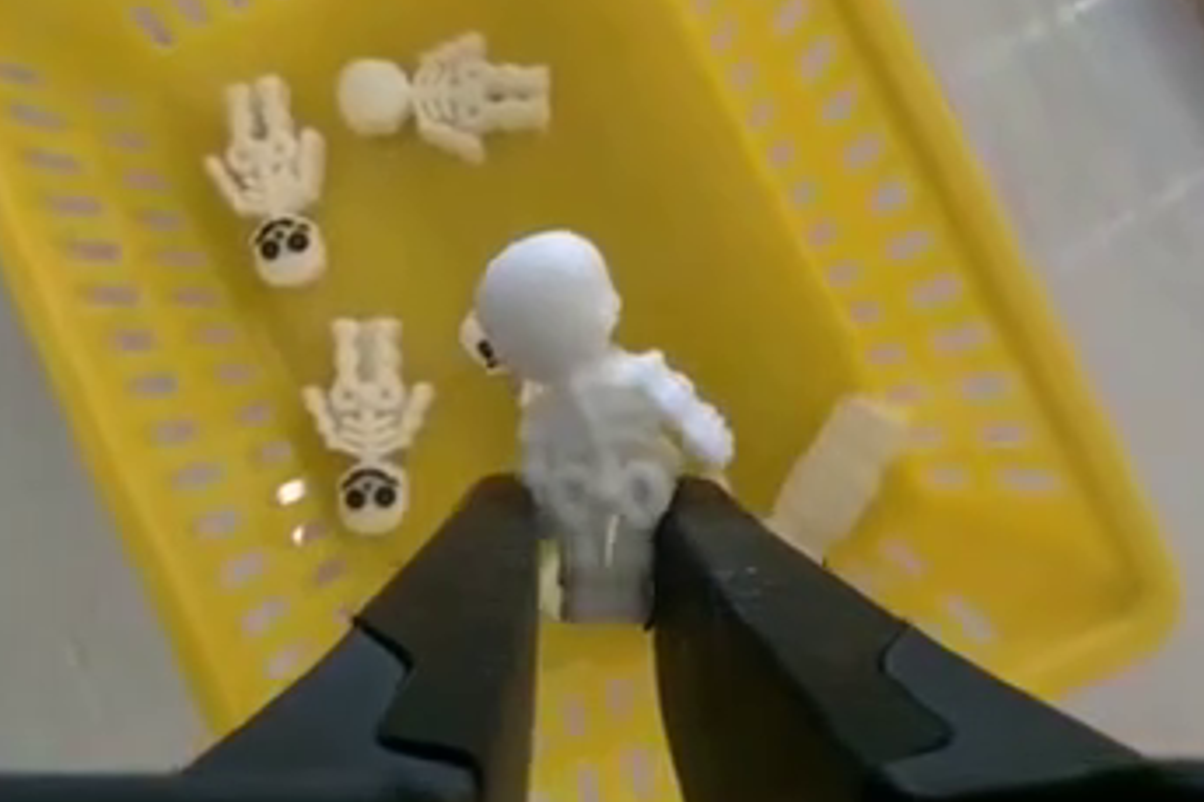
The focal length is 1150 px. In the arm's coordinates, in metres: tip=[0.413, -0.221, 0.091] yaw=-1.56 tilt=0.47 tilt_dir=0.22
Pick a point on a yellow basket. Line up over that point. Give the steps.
Yellow basket: pixel (442, 253)
Going straight down, the gripper lands at: (619, 544)
Error right in the picture ≈ -0.031 m
Error up in the picture ≈ 0.042 m
Picture right, in the arm's axes = (cos(yaw), sin(yaw)) = (cos(-1.56), sin(-1.56)) = (0.011, -1.000)
Picture up, in the arm's axes = (-sin(yaw), cos(yaw)) = (1.000, 0.011)
Move = error right × picture right + error up × picture up = -0.031 × (0.011, -1.000) + 0.042 × (1.000, 0.011) = (0.042, 0.031) m
New position = tip + move = (0.413, -0.221) + (0.042, 0.031) = (0.455, -0.190) m
Distance to move = √(0.042² + 0.031²) = 0.052 m
Lined up before moving (within 0.02 m)? 0.052 ≥ 0.02, so no
